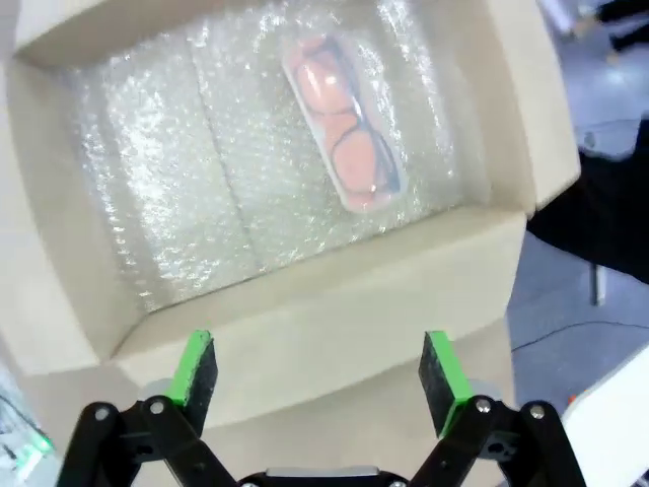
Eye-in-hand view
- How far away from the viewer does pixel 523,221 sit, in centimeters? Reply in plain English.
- Maybe 27.5 cm.
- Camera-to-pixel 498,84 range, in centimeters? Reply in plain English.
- It's about 25.1 cm away.
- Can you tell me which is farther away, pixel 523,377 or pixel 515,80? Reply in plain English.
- Pixel 523,377 is further away.
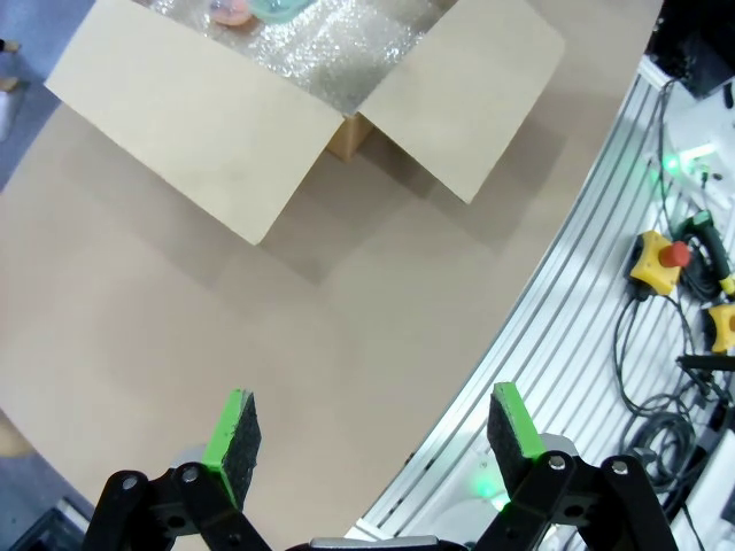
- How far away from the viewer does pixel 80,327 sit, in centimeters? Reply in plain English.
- Maybe 37.4 cm.
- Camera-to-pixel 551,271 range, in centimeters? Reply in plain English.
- It's about 57.1 cm away.
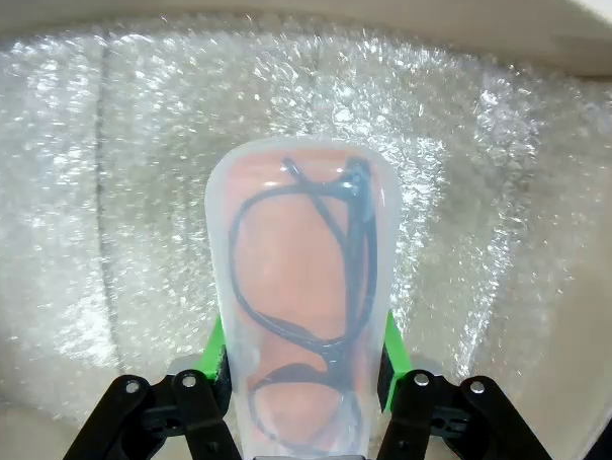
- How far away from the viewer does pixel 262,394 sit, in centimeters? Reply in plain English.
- Maybe 12.5 cm.
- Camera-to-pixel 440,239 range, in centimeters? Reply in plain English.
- It's about 17.1 cm away.
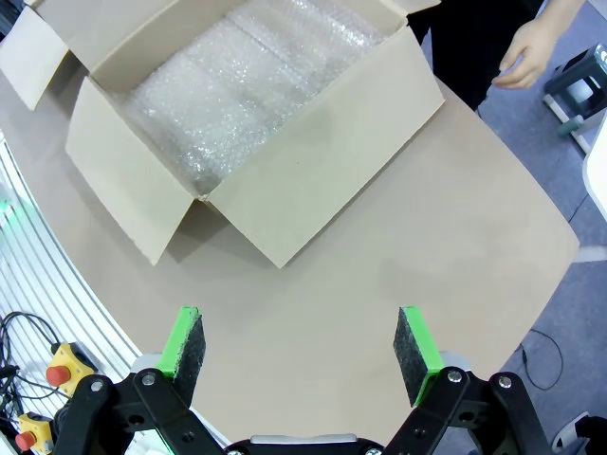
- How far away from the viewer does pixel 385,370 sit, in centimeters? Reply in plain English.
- Maybe 42.7 cm.
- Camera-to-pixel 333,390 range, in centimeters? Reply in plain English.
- It's about 42.3 cm away.
